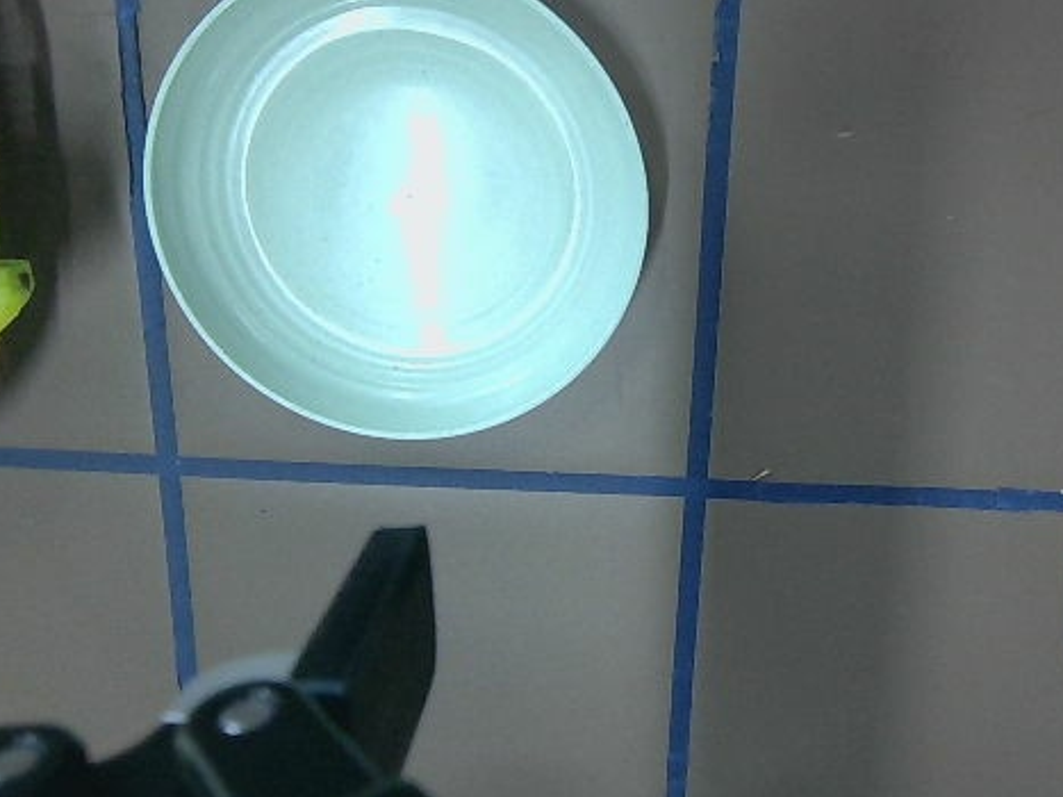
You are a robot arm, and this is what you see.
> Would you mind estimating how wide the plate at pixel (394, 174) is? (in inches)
About 7.8 in across.
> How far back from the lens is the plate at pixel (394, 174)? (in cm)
The plate at pixel (394, 174) sits about 43.8 cm away.
